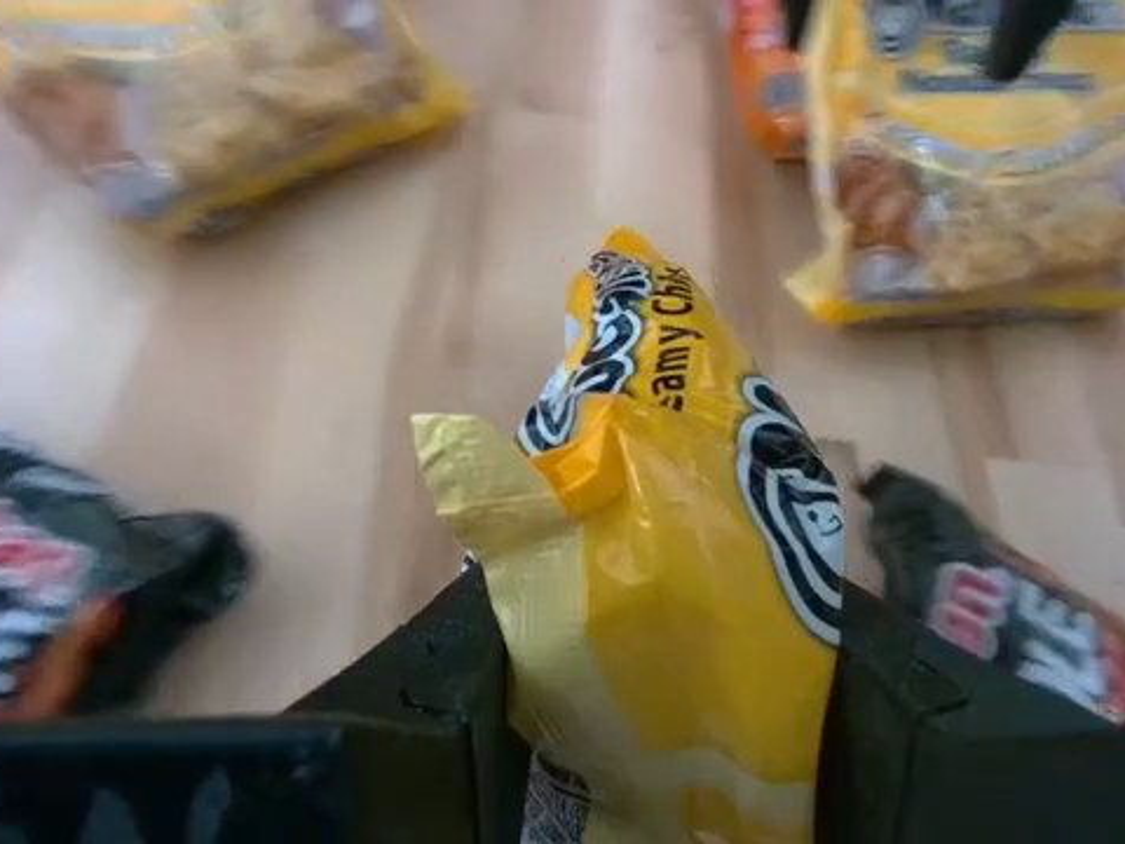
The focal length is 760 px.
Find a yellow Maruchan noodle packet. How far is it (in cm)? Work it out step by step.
Pixel: (671, 507)
Edge pixels: (490, 597), (840, 501)
Size in the image = √((840 − 490)² + (597 − 501)²) = 363 px
Physical size ≈ 3.9 cm
Depth = focal length × physical size ÷ size in the image = 760 × 3.9 ÷ 363 = 8.2 cm
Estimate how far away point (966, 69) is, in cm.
24.2
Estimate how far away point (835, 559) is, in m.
0.080
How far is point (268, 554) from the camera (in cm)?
19.7
